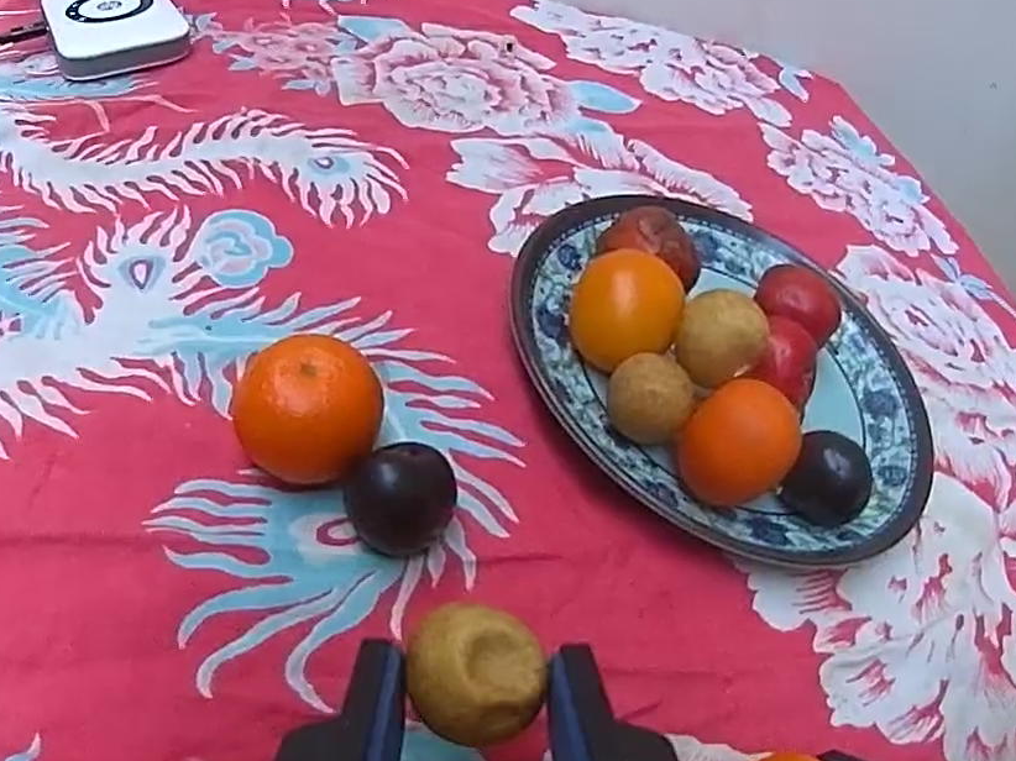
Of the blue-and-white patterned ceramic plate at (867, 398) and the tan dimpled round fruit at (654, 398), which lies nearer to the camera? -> the tan dimpled round fruit
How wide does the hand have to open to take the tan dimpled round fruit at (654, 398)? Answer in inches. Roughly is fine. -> roughly 1 in
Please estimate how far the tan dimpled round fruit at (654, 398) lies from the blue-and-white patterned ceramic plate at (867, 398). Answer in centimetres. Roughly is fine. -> roughly 11 cm
